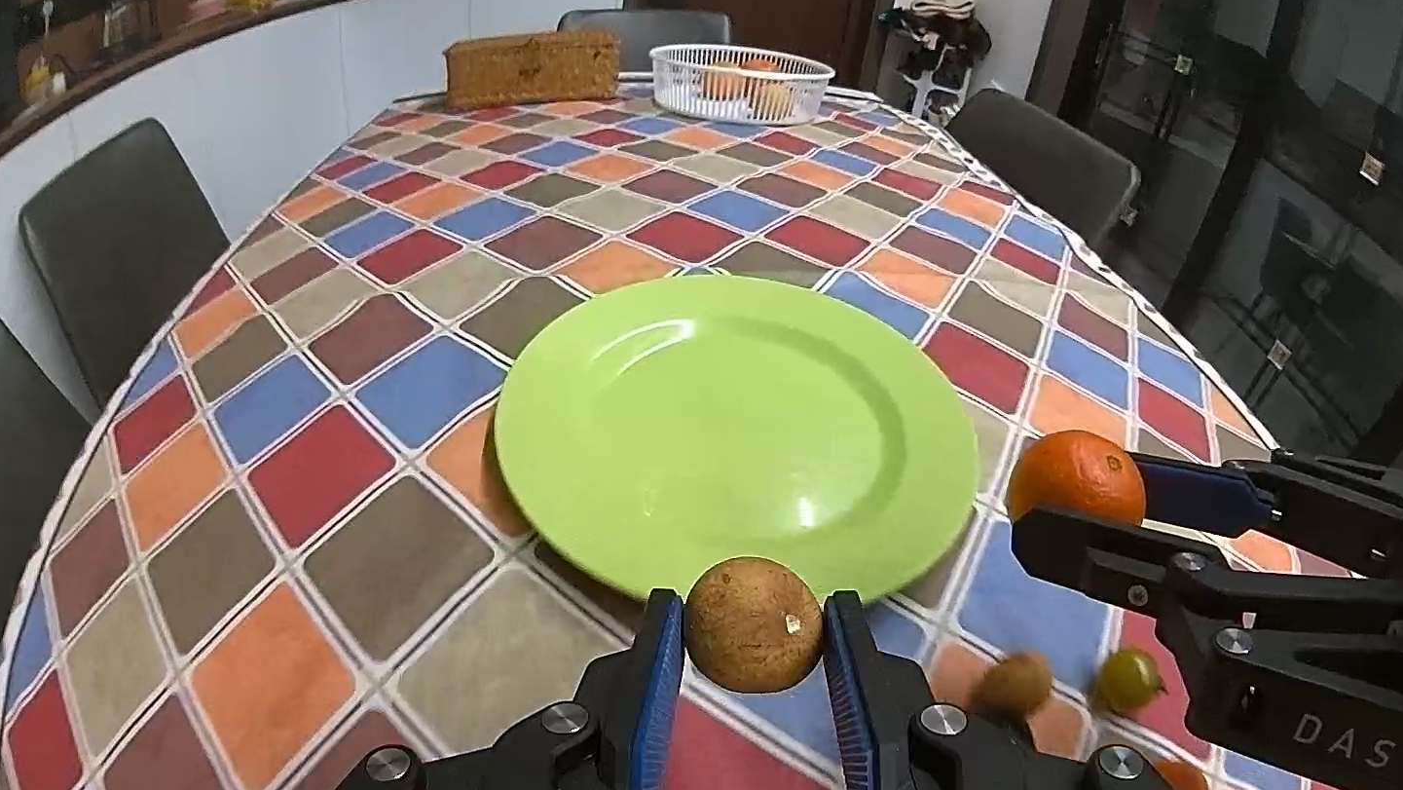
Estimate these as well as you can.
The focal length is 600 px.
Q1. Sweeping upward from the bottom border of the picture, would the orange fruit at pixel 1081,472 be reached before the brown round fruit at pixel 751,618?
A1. no

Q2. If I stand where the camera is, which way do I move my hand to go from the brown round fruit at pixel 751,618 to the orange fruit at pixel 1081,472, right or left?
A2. right

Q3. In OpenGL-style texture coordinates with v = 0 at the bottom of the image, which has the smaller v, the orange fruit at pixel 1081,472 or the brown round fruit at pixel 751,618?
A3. the brown round fruit

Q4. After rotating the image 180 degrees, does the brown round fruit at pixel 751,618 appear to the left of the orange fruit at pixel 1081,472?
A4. no

